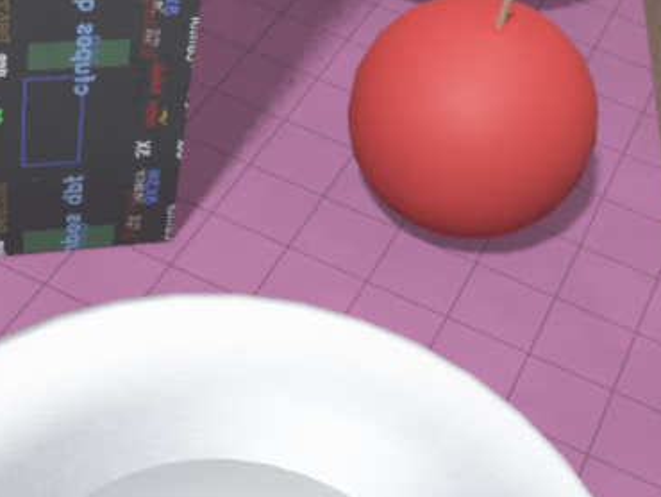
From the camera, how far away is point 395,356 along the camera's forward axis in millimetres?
382

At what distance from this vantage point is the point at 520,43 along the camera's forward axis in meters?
0.407

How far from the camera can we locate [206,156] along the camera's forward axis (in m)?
0.454

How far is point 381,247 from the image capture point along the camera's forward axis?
439 millimetres
